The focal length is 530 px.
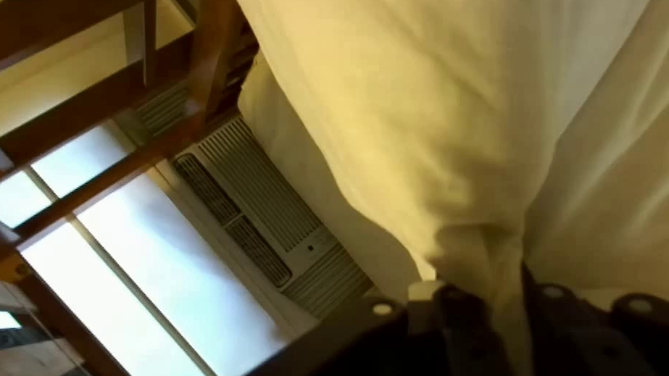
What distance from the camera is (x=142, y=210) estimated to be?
4.649 feet

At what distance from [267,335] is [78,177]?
619 millimetres

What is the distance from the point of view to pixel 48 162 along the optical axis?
1.392m

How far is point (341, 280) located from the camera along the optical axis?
4.962ft

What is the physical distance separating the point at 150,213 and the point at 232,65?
19.84 inches

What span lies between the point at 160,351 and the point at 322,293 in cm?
43.6

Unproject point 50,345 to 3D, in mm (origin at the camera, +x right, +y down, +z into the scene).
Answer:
(-547, 306, 1075)

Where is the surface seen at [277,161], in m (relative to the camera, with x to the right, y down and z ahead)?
(-0.144, -0.066, 1.382)

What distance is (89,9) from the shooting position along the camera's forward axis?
764 mm

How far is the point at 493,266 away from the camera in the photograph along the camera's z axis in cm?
13.1

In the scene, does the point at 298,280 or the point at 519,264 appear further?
the point at 298,280

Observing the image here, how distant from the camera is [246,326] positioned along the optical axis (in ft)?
4.644

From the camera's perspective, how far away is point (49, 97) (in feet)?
4.408

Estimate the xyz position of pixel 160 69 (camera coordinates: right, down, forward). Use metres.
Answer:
(-0.343, -0.236, 1.105)

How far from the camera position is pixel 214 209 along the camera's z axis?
4.825ft

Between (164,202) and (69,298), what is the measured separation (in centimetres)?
31.5

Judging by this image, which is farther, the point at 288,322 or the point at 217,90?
the point at 288,322

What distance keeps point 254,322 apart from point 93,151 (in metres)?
0.600

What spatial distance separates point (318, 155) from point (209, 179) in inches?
18.13

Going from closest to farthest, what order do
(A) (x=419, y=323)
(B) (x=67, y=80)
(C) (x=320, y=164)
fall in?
(A) (x=419, y=323)
(C) (x=320, y=164)
(B) (x=67, y=80)

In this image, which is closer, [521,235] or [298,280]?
[521,235]

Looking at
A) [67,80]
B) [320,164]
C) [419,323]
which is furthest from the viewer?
[67,80]

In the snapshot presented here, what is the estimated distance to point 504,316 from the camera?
0.127 meters
